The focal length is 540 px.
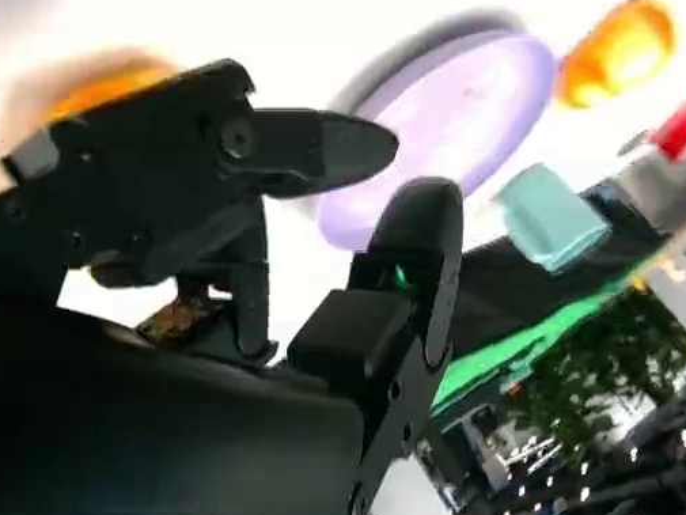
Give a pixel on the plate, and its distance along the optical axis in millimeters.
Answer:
[462,102], 362 millimeters

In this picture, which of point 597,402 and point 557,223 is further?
point 597,402

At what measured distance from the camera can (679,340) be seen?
3.682 meters

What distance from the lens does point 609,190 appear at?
3.868 feet

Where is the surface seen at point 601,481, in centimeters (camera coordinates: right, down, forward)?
(232.8, 202.8, 456.8)

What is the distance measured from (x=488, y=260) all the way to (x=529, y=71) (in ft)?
2.385

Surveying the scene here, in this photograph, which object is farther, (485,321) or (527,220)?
(485,321)

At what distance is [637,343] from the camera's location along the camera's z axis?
385.5 centimetres

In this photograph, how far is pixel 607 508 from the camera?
449.9cm

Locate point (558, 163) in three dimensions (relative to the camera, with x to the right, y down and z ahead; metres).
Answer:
(0.249, -0.108, 0.604)

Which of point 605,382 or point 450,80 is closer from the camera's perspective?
point 450,80

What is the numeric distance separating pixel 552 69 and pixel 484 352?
2.389ft

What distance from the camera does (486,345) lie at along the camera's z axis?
3.230ft

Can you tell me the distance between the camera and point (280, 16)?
0.230 m

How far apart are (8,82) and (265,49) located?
9.9 centimetres

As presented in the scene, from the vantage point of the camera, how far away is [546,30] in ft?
1.160

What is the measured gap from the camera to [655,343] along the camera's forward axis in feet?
12.405

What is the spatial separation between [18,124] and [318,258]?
0.848 ft
